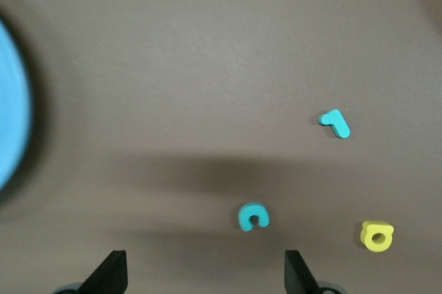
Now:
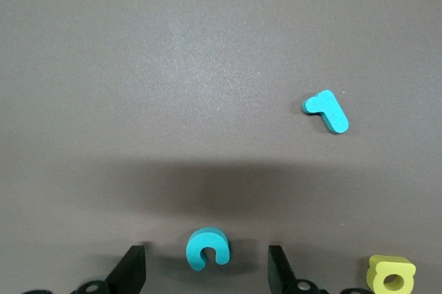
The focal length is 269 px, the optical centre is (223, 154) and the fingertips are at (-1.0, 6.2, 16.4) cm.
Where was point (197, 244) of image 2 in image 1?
[246, 213]
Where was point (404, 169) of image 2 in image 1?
[387, 161]
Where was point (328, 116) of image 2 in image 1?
[336, 127]
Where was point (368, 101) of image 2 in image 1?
[364, 116]
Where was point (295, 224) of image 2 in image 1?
[312, 199]
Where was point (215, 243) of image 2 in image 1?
[258, 213]
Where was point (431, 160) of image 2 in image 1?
[406, 155]
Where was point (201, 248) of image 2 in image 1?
[249, 216]
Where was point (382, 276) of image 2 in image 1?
[371, 234]
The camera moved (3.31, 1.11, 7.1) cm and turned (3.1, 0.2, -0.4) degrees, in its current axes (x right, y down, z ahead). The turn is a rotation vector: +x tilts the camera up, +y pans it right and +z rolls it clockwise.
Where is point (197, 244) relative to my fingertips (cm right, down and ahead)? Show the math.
In image 1: (246, 213)
Lens distortion: small
Without the rotation = (246, 213) rotated by (-3.1, -0.2, 0.4) degrees = (245, 229)
Disparity in x = 245 − 197 = 48 px
Pixels from centre = 245 − 223 = 22 px
Depth = (focal length × move right − pixels from centre × move ahead) / disparity = (269 × 3.31 − 22 × 7.1) / 48 = (890.39 − 156.2) / 48 = 734.19 / 48 = 15.3 cm
Right of the camera = (x − centre x) × depth / focal length = (197 − 223) × 15.3 / 269 = -1.5 cm
Down from the camera = (y − centre y) × depth / focal length = (244 − 154) × 15.3 / 269 = 5.1 cm
From the fingertips = (right, down, depth) − fingertips = (-1.5, 5.1, 15.3) − (-1.0, 6.2, 16.4) = (-0.5, -1.1, -1.1) cm
Would the fingertips close on that exact spot? maybe
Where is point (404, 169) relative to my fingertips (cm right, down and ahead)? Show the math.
In image 1: (387, 161)
Lens distortion: small
Without the rotation = (387, 161) rotated by (-3.1, -0.2, 0.4) degrees = (386, 177)
Disparity in x = 386 − 404 = -18 px
Pixels from centre = 386 − 223 = 163 px
Depth = (focal length × move right − pixels from centre × move ahead) / disparity = (269 × 3.31 − 163 × 7.1) / (-18) = (890.39 − 1157.3) / (-18) = -266.91 / (-18) = 14.8 cm
Right of the camera = (x − centre x) × depth / focal length = (404 − 223) × 14.8 / 269 = 10.0 cm
Down from the camera = (y − centre y) × depth / focal length = (169 − 154) × 14.8 / 269 = 0.8 cm
From the fingertips = (right, down, depth) − fingertips = (10.0, 0.8, 14.8) − (-1.0, 6.2, 16.4) = (11.0, -5.4, -1.6) cm
Would the fingertips close on that exact spot? no
